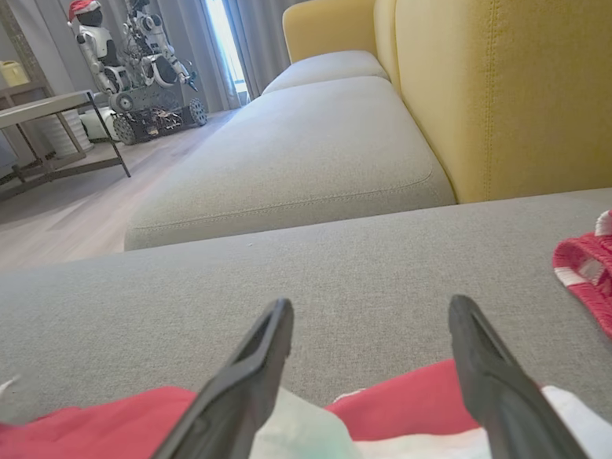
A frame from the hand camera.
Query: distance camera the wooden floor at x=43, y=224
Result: ~196.7 centimetres
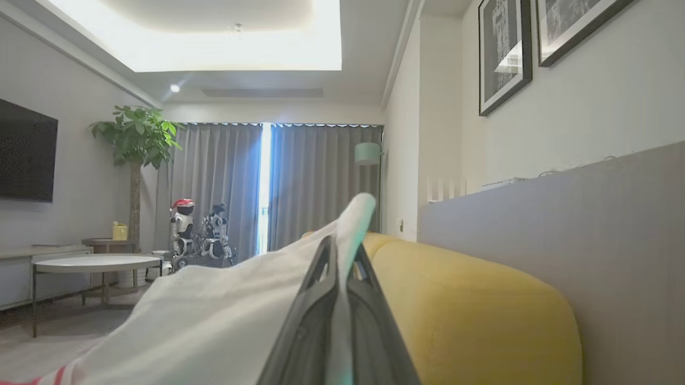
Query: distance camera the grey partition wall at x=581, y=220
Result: ~56.0 centimetres
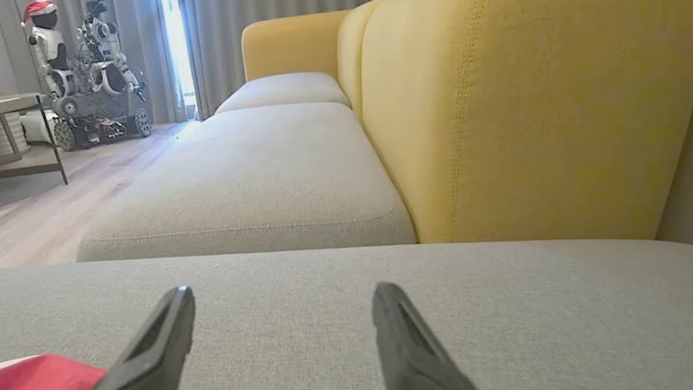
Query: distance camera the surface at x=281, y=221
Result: ~68.8 centimetres
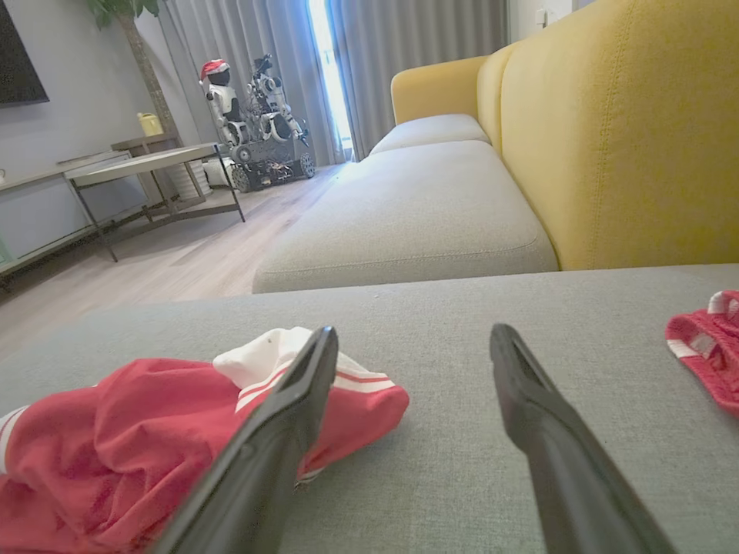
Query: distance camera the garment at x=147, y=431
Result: ~22.3 centimetres
